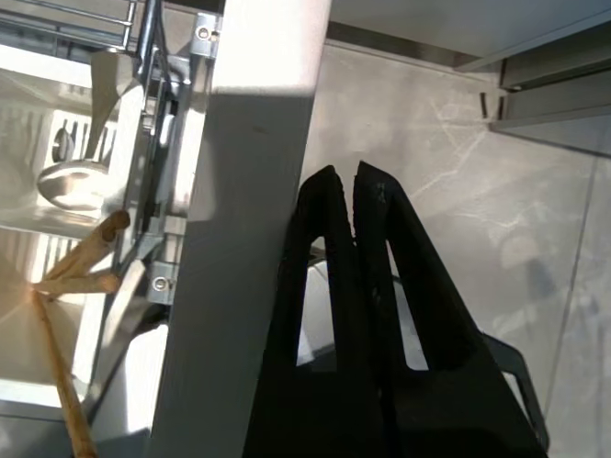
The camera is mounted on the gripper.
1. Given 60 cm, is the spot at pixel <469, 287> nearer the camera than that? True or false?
False.
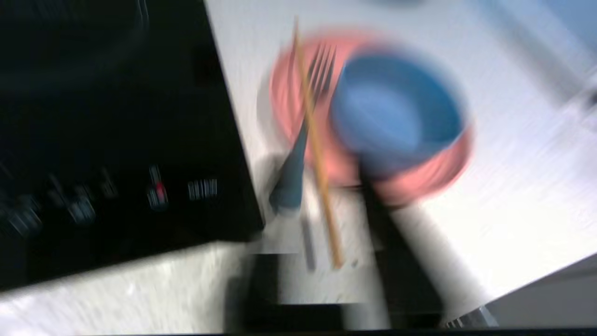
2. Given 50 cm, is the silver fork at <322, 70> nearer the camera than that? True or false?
True.
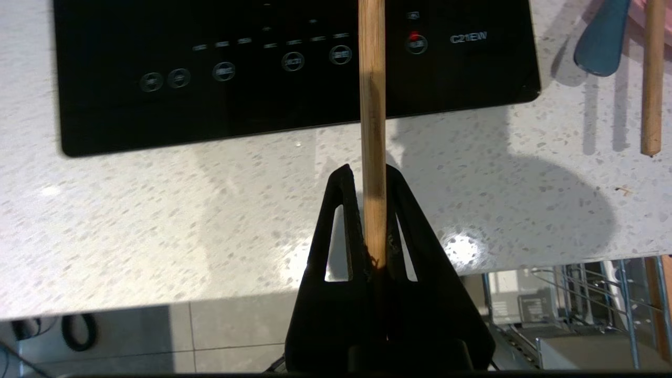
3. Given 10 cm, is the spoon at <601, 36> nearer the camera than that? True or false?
False.
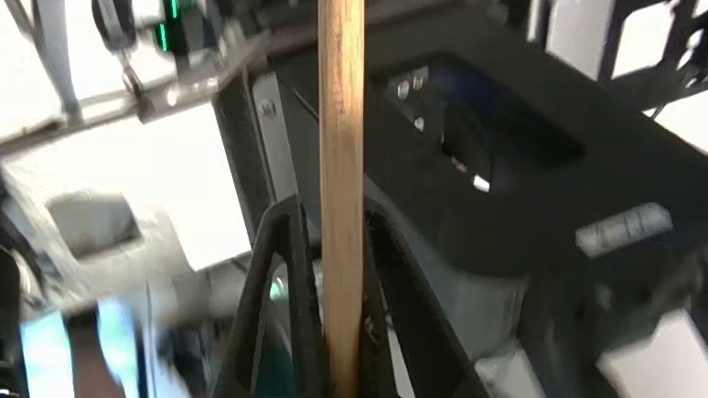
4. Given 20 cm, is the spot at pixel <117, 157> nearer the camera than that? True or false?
False.
